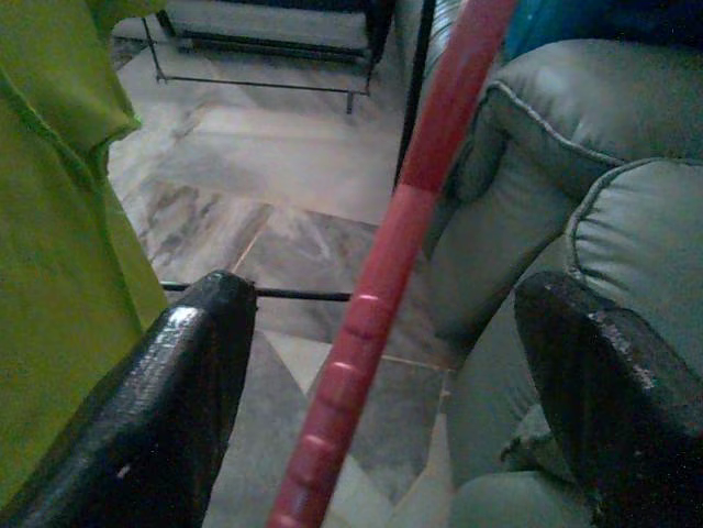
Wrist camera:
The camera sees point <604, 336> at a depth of 7.1 cm.
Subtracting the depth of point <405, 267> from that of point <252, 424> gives 66.2 cm.
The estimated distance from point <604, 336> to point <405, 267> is 3.6 cm.
